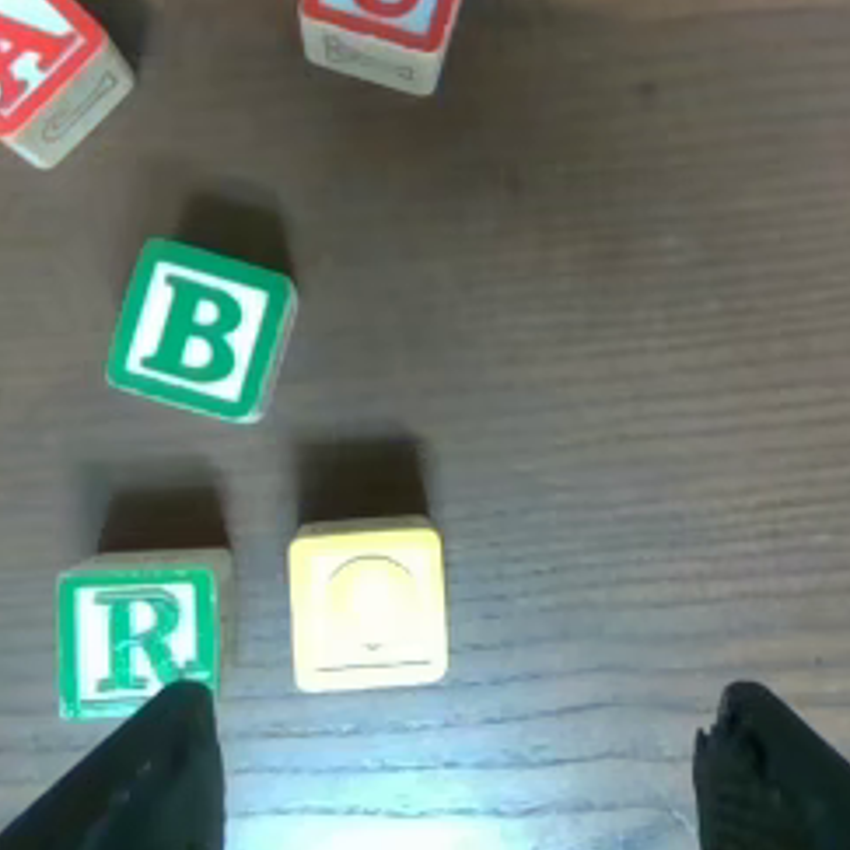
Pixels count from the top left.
### Width of the green-edged block at (208, 316) greater than 1 centimetre?
yes

### The yellow block at (362, 561) width in cm? Answer in a sentence.
It's about 3.0 centimetres across.

### Give the depth of the green-edged block at (208, 316) relative to the camera. [cm] Tell me briefly.
About 22.2 centimetres.

